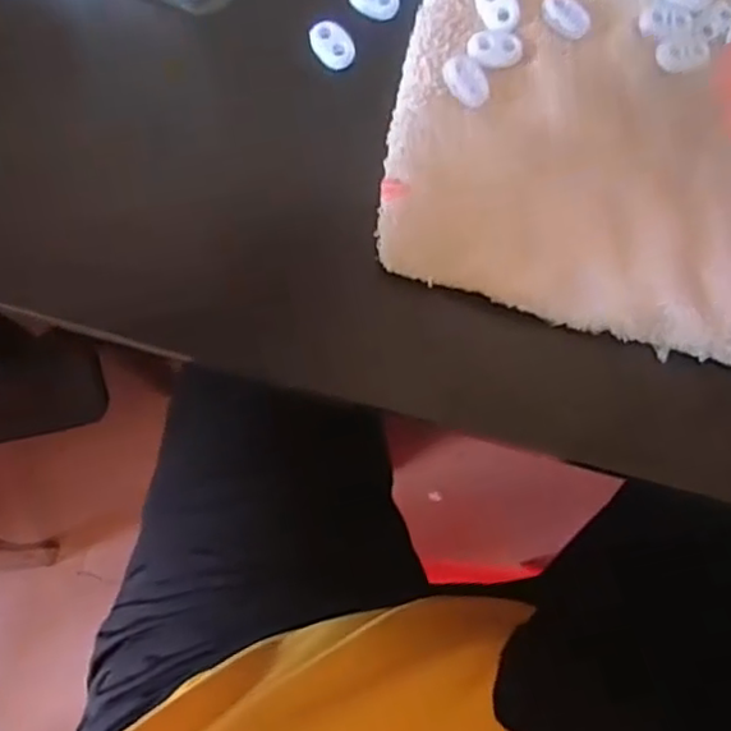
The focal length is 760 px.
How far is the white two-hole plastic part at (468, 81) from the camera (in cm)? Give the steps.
Endpoints: (453, 56), (481, 105)
True size ≈ 2.3 cm
Apparent size = √((481 - 453)² + (105 - 56)²) = 56 px
Depth = focal length × true size / apparent size = 760 × 2.3 / 56 = 31.2 cm
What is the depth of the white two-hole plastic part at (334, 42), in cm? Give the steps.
Endpoints: (332, 21), (332, 70)
True size ≈ 2.1 cm
Apparent size = 70 - 21 = 49 px
Depth = focal length × true size / apparent size = 760 × 2.1 / 49 = 32.6 cm
